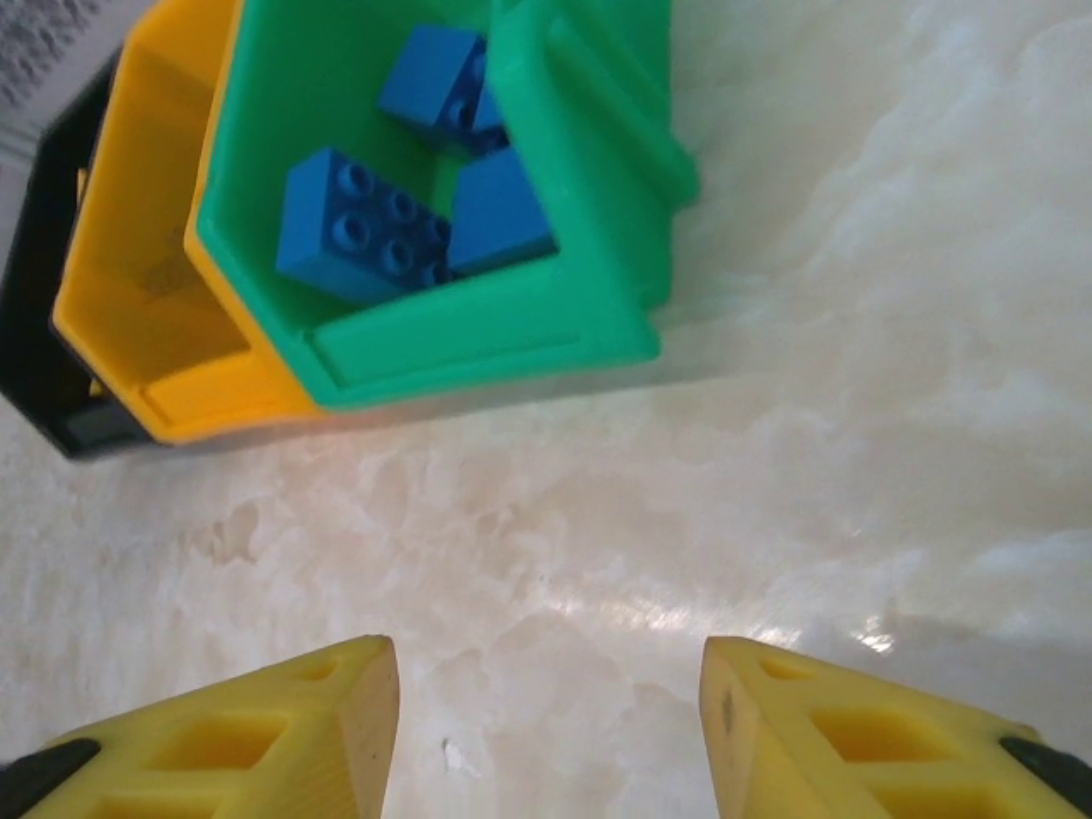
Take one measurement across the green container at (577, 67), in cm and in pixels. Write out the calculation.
Actual span ≈ 13.4 cm
Edges: (202, 204), (681, 204)
Span in the image = 681 - 202 = 479 px
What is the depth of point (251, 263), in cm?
19.2
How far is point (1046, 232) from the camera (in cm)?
13.1
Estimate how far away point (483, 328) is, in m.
0.168
